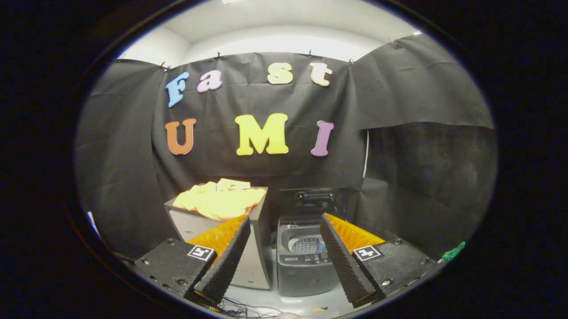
**At what distance from the camera does the spot at (349,187) appear? A rough figure will do. Write numbers in words.**
one thousand eighteen millimetres

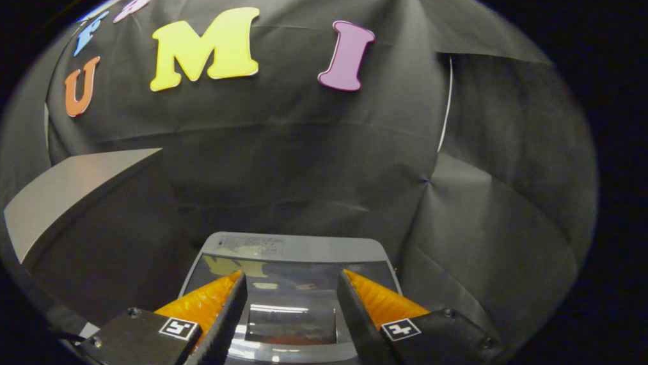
**At what distance from the camera does the spot at (268,146) appear? A rough figure will do. Write numbers in words.**
six hundred thirty-nine millimetres

